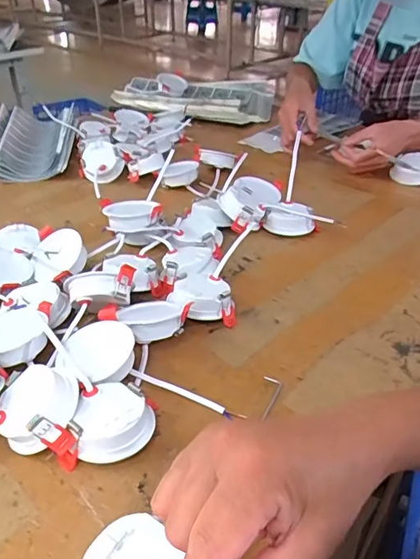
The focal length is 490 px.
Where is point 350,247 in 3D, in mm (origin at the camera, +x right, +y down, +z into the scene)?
(187, -42, 661)

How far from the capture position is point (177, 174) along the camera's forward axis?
789mm

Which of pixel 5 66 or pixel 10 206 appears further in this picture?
pixel 5 66

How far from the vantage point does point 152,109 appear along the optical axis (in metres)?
1.087

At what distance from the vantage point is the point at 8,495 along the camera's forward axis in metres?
0.354

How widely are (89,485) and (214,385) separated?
0.141 m

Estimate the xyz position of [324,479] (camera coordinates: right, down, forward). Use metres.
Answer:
(0.051, 0.089, 0.215)

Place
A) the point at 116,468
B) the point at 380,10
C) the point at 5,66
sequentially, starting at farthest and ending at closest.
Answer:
the point at 5,66
the point at 380,10
the point at 116,468

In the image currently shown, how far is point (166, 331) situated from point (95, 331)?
67 mm

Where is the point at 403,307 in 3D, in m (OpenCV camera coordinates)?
(0.215, 0.032, 0.550)

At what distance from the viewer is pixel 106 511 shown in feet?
1.122

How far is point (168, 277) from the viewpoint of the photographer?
566 mm

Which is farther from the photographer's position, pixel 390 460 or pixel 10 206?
pixel 10 206

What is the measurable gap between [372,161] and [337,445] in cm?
69.0

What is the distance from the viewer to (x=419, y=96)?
3.138 feet

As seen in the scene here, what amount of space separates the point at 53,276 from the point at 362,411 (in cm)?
41.0

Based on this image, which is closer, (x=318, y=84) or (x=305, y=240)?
(x=305, y=240)

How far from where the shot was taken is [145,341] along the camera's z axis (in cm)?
46.6

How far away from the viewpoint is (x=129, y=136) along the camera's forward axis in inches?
36.93

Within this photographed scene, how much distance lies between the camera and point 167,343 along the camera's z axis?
484 mm

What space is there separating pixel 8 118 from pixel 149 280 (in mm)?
606

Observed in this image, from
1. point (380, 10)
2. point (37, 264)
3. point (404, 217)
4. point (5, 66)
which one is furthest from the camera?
point (5, 66)

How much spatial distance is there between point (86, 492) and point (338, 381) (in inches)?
9.55
